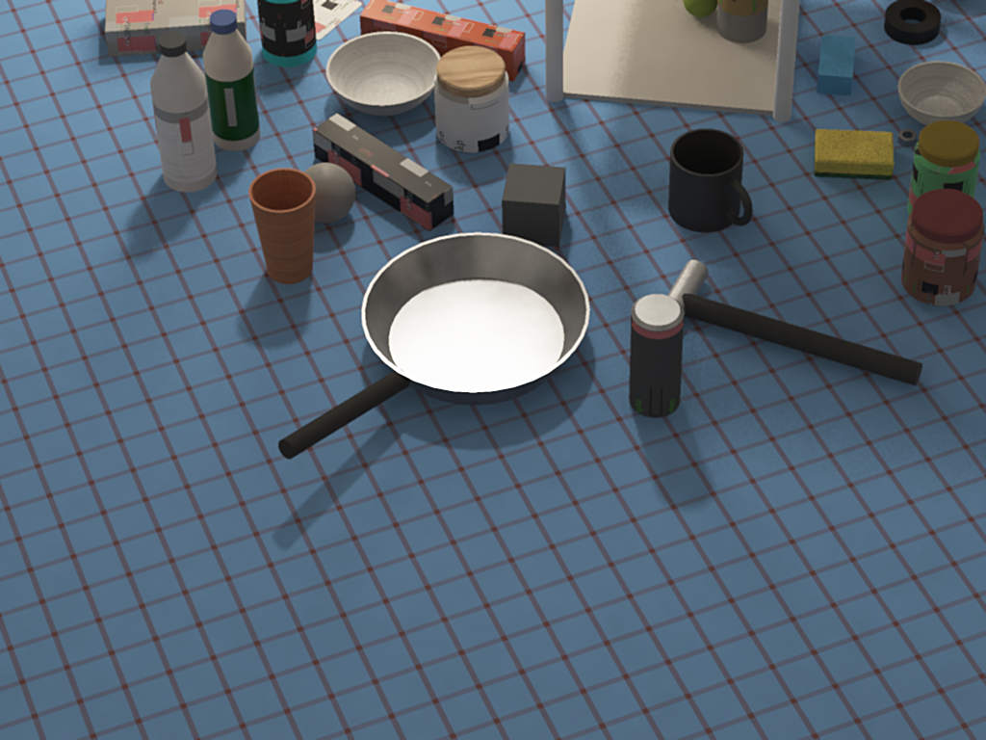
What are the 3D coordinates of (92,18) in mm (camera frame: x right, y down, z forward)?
(-487, -427, 3218)

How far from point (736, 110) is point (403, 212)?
1.371 ft

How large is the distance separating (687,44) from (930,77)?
0.291 metres

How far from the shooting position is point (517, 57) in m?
3.106

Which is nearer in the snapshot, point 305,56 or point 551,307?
point 551,307

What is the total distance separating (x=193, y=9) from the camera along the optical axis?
3165 mm

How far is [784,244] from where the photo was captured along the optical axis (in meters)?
2.910

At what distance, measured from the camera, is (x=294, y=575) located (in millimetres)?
2589

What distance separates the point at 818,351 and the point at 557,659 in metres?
0.483

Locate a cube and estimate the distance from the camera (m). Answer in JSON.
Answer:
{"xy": [534, 203], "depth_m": 2.873}

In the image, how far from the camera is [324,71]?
3137mm

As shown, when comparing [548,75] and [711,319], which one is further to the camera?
[548,75]

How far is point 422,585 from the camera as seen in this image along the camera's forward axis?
257.8 centimetres

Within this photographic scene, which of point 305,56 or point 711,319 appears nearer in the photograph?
point 711,319

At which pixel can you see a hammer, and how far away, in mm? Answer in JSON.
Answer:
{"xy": [786, 330], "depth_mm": 2781}

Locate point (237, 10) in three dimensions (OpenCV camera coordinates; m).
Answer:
(-0.306, -0.430, 3.162)

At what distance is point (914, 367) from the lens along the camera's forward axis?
273.8 centimetres

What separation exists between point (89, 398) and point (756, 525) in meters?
0.710

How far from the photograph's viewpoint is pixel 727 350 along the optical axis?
2796 mm
